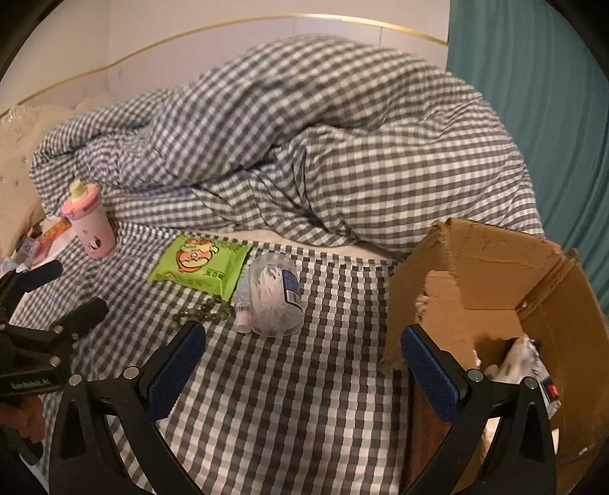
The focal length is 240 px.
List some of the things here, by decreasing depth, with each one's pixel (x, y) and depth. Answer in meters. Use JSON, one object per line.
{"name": "green snack packet", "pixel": [208, 266], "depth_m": 0.301}
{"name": "checkered blanket", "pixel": [321, 141], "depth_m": 0.286}
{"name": "clear plastic jar", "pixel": [276, 311], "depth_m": 0.258}

